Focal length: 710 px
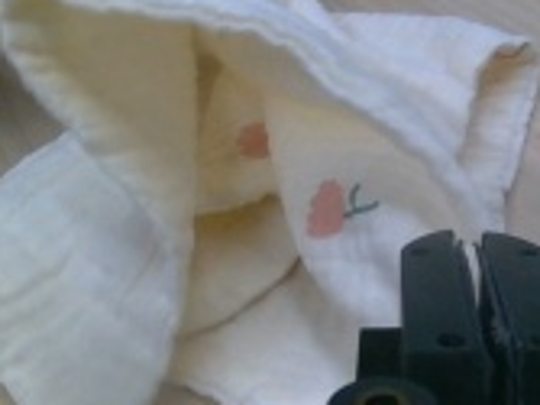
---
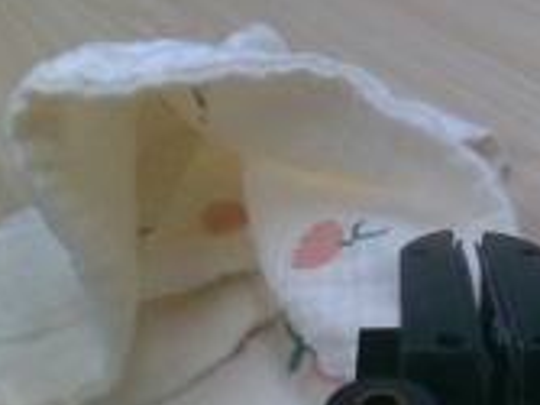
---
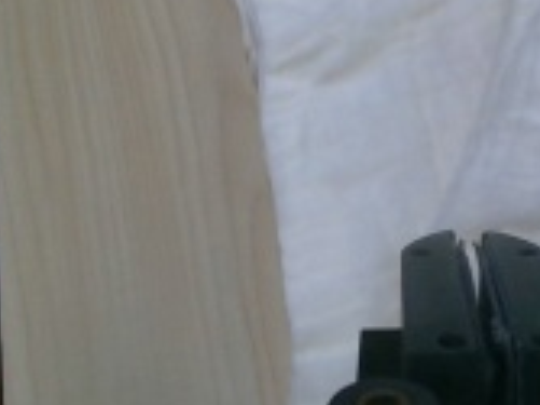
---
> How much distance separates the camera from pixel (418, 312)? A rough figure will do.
0.08 m.
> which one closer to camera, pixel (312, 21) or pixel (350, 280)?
Pixel (350, 280).
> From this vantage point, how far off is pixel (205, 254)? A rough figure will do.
0.17 m.
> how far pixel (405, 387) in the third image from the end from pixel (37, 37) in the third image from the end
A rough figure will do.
0.12 m.
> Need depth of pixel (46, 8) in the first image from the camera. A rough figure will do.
0.16 m.
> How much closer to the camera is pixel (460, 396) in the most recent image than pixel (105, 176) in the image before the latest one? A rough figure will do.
0.10 m.
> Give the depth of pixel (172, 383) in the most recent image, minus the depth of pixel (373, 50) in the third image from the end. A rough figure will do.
-0.08 m.
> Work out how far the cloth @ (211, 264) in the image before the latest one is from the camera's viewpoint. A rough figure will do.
0.20 m.
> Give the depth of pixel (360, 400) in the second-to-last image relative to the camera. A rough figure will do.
0.07 m.
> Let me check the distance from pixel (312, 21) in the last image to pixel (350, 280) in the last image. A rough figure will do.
0.09 m.
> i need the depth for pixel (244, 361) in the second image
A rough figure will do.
0.19 m.
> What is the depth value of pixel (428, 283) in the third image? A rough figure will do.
0.08 m.
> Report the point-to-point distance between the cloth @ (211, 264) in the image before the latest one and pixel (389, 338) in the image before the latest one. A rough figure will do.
0.12 m.
